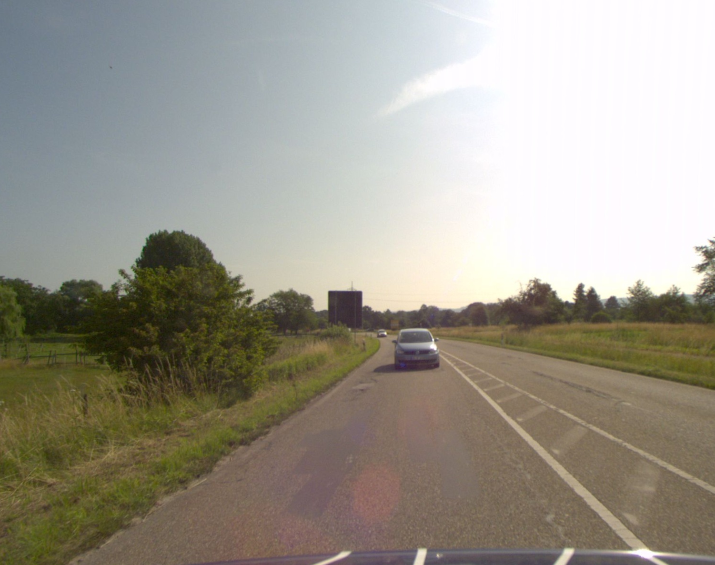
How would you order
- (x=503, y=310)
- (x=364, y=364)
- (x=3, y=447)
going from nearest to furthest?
(x=3, y=447) → (x=364, y=364) → (x=503, y=310)

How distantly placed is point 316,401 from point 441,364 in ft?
29.4

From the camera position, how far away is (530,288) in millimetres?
54978

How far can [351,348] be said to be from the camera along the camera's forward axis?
3261 cm

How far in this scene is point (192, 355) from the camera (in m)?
10.9

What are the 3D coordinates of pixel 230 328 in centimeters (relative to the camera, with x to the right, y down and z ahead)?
(-331, 129, 1221)

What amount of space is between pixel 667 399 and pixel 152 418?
1006cm

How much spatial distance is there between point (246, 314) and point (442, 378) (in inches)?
253

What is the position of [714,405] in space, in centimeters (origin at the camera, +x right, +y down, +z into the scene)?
(689, 233, 723)

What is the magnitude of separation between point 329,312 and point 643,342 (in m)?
25.7

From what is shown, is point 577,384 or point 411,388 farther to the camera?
point 411,388

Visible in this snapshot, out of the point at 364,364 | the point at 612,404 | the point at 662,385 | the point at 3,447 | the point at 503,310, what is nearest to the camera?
the point at 3,447

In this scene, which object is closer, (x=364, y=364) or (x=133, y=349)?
(x=133, y=349)

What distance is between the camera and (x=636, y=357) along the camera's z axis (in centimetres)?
1543

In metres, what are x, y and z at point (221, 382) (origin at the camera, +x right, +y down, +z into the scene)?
(-3.19, 2.47, 10.90)

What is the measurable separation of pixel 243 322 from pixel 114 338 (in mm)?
3215

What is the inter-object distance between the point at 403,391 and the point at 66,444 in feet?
23.8

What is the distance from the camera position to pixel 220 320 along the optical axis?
1243cm

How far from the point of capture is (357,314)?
132 feet

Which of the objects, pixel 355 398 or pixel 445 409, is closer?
pixel 445 409

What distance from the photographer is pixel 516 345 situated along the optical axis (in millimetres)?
26024

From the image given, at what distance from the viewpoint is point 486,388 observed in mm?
10938

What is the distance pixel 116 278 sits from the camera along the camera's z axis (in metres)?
12.3
